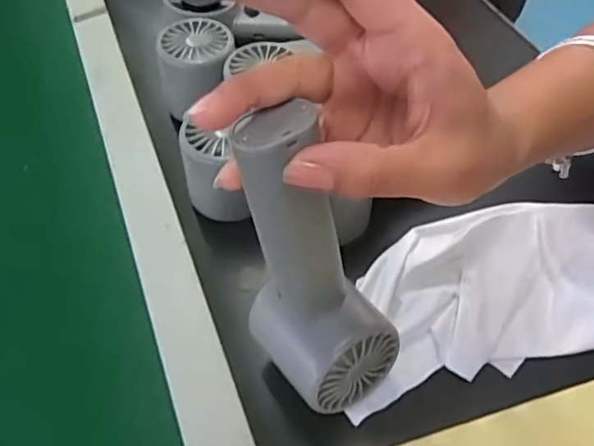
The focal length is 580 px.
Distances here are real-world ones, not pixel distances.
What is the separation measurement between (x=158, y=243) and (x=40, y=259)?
159mm

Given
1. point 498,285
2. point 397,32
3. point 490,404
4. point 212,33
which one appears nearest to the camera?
point 397,32

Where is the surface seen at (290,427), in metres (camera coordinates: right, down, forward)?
(-0.004, 0.107, 0.305)

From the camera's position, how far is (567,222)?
345 mm

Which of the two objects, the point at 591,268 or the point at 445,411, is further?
the point at 591,268

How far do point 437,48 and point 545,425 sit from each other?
0.645 feet

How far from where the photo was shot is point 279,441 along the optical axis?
0.30 metres

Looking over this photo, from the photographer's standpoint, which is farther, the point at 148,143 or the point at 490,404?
the point at 148,143

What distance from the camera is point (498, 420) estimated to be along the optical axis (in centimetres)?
29.2

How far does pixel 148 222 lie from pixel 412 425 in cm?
21.0

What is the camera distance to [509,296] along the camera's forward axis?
325mm

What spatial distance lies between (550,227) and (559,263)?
2.4 cm

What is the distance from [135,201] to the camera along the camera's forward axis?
400 mm

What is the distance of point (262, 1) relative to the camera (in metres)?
0.19

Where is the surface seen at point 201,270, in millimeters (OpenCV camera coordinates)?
(-60, 29, 365)

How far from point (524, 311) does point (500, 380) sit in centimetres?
4.1

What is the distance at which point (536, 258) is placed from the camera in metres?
0.33

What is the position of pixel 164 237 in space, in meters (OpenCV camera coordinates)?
(-0.086, 0.009, 0.380)

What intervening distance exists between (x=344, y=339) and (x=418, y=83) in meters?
0.12

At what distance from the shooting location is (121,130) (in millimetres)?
436

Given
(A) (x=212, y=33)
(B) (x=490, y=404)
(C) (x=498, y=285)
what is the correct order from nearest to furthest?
(B) (x=490, y=404) → (C) (x=498, y=285) → (A) (x=212, y=33)

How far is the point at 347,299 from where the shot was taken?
0.924ft
